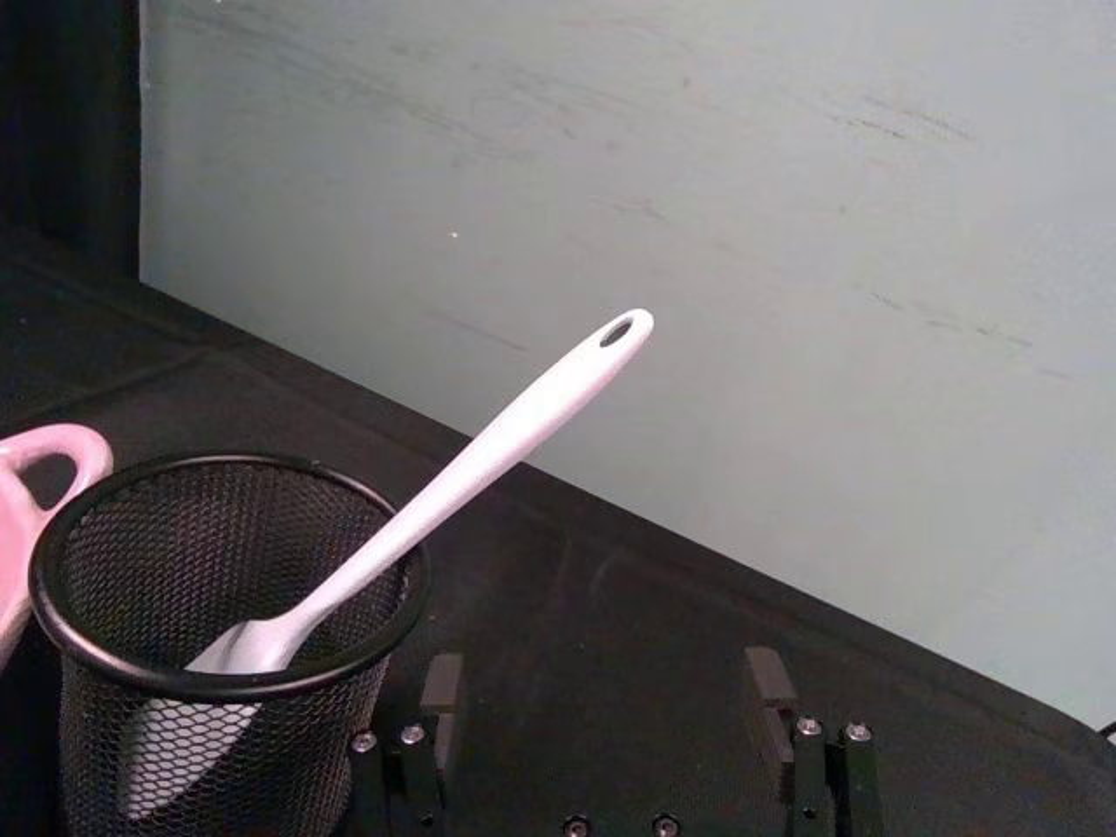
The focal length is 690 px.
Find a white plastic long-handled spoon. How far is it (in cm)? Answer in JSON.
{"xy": [257, 646], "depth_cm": 18.5}
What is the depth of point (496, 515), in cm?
39.1
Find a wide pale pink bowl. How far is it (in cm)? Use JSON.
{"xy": [79, 443], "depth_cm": 22.3}
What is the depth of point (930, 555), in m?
0.710
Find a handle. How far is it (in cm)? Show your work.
Location: (590, 365)
Opposite edges: (305, 619), (649, 313)
Span in pixels = √((649 - 305)² + (619 - 313)²) = 460 px
Physical span ≈ 12.6 cm
Depth = focal length × physical span / span in pixels = 690 × 12.6 / 460 = 18.9 cm
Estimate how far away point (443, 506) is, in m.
0.185
